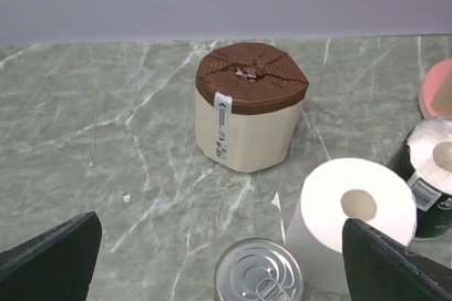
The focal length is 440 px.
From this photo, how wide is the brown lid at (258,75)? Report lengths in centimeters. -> 12.0 centimeters
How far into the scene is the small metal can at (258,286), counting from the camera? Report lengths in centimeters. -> 35.6 centimeters
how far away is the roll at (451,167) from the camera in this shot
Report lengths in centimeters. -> 43.5 centimeters
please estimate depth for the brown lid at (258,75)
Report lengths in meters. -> 0.472 meters
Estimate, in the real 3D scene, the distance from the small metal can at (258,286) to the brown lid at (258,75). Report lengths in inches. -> 9.1 inches
